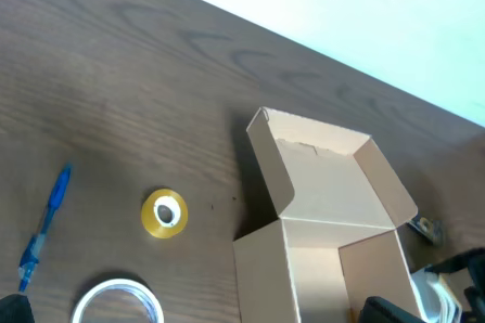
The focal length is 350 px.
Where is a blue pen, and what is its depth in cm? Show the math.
Position in the image: (29, 258)
Opposite edges: (20, 280), (70, 167)
Span in pixels = sqrt((70 - 20)^2 + (280 - 167)^2) = 124 px
True span ≈ 12.9 cm
Distance = focal length * true span / span in pixels = 350 * 12.9 / 124 = 36.4 cm
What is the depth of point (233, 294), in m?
0.43
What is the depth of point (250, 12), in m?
0.64
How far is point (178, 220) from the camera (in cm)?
41.7
